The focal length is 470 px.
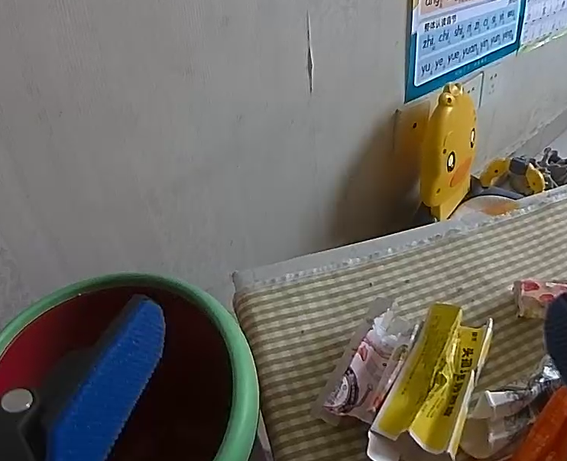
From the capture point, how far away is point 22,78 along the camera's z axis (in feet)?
1.257

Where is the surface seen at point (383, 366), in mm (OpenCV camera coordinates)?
(71, 103, 338)

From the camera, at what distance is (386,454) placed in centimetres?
26.4

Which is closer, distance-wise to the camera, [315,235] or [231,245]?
[231,245]

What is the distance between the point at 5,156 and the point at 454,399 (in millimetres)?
450

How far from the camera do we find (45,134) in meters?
0.430

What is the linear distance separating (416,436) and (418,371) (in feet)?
0.173

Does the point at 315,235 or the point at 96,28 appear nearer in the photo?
the point at 96,28

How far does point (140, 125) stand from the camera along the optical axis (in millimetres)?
492

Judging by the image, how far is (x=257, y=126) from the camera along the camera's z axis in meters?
0.591

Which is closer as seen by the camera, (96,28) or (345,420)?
(345,420)

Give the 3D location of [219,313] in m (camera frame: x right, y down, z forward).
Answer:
(-0.051, 0.065, 0.364)

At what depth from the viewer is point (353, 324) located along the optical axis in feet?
1.273

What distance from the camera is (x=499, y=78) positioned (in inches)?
35.41

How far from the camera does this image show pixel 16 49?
36.3 centimetres

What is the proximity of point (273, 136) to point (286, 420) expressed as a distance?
392 millimetres

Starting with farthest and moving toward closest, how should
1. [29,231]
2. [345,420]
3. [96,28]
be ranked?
[29,231]
[96,28]
[345,420]

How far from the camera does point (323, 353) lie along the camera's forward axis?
370mm

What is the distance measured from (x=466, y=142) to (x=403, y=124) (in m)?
0.126

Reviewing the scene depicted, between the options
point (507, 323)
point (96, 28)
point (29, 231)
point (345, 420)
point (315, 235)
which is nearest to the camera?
point (345, 420)

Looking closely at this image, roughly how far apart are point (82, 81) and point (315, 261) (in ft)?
0.952

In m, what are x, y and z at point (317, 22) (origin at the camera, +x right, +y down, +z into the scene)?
(0.038, -0.262, 0.556)

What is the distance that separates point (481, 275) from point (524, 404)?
0.520 feet
